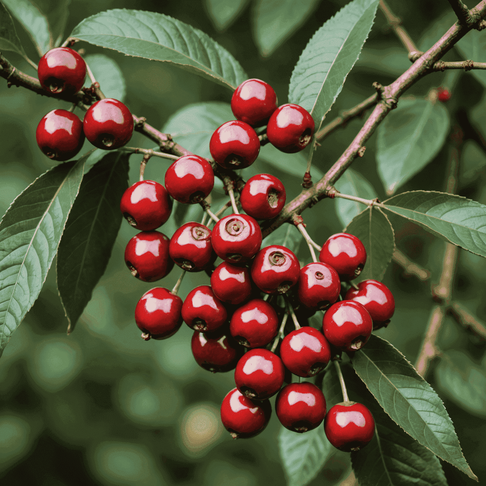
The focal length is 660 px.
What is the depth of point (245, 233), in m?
0.16
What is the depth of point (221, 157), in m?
0.17
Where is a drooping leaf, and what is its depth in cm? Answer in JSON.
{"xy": [91, 233], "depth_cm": 20.1}
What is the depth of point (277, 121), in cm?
17.7
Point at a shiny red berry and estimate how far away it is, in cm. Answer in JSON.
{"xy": [347, 325], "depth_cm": 16.3}
